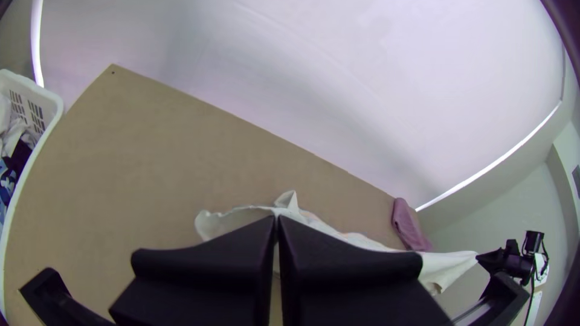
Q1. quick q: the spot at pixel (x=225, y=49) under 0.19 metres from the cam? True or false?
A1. false

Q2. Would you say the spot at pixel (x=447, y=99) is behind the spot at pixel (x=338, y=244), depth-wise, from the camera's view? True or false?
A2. true

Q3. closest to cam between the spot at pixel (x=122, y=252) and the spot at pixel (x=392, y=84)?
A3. spot at pixel (x=122, y=252)

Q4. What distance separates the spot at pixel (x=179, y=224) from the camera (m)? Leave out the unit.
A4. 0.27

